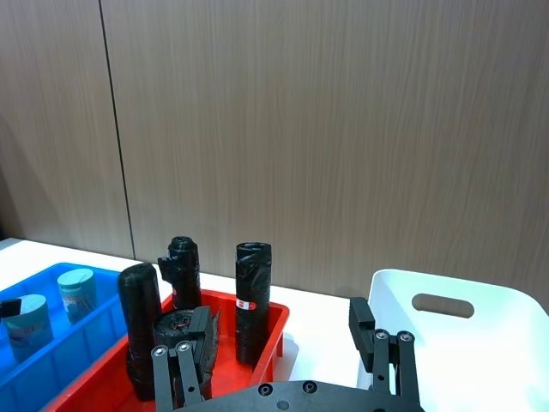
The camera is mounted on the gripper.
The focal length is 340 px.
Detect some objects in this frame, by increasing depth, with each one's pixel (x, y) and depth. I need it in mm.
- black plastic bag roll: [171, 328]; 283 mm
- black plastic bag roll: [137, 285]; 354 mm
- blue plastic bin: [28, 385]; 364 mm
- red plastic bin: [106, 386]; 365 mm
- black plastic bag roll: [253, 260]; 415 mm
- light blue cylindrical container: [29, 331]; 431 mm
- black plastic bag roll: [181, 269]; 443 mm
- white plastic basket: [496, 359]; 443 mm
- light blue cylindrical container: [77, 287]; 493 mm

